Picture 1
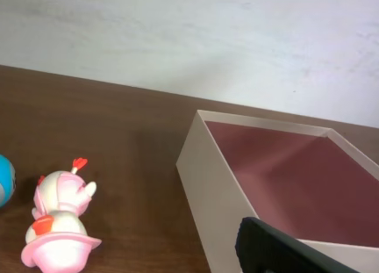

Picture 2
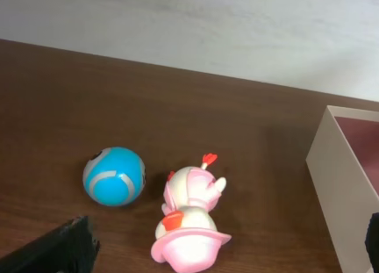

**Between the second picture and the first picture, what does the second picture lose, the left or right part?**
right

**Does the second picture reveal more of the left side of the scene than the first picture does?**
yes

